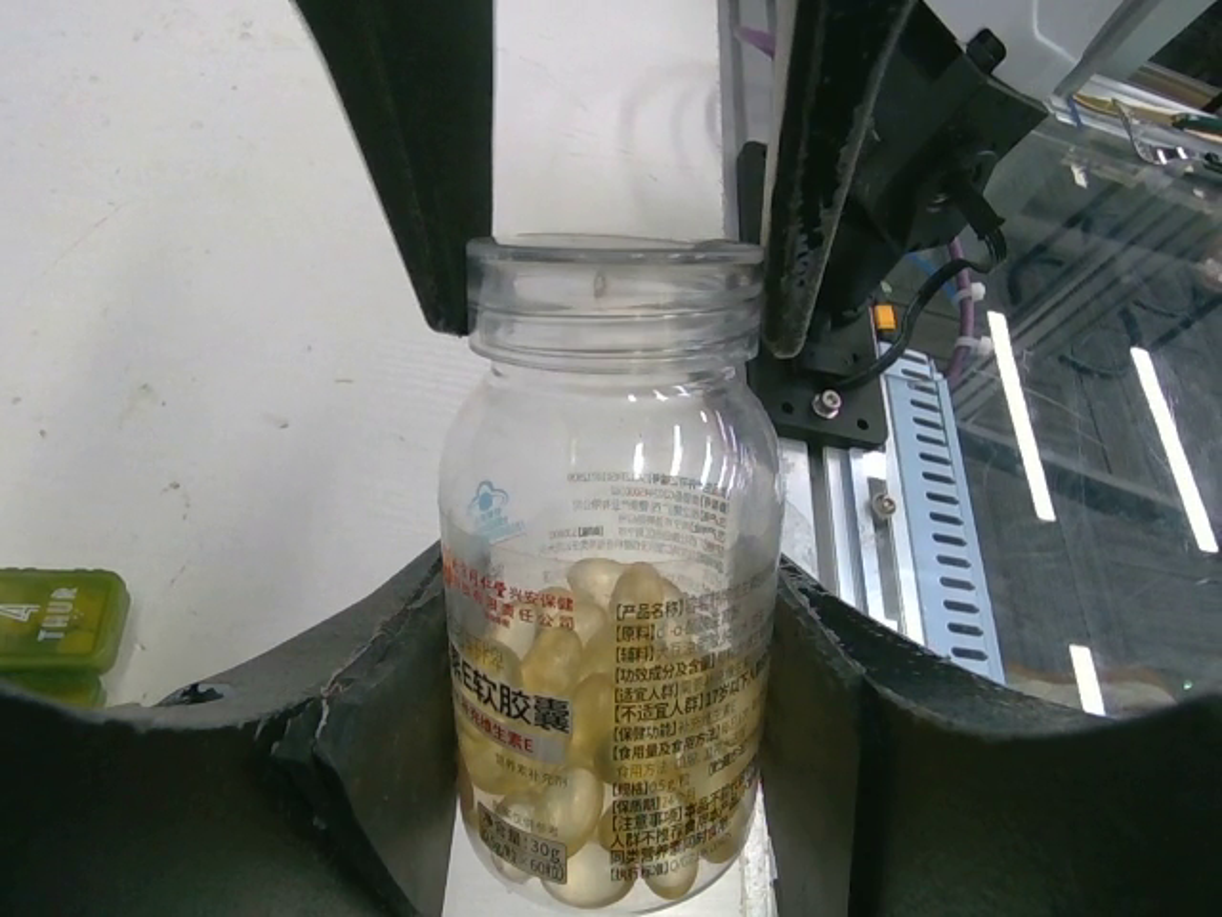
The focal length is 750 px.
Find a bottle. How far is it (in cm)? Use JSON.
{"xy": [613, 501], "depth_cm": 9.1}
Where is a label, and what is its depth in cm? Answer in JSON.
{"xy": [537, 854], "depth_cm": 10.5}
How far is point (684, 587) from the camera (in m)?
0.094
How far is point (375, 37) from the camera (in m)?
0.073
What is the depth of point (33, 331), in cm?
27.4
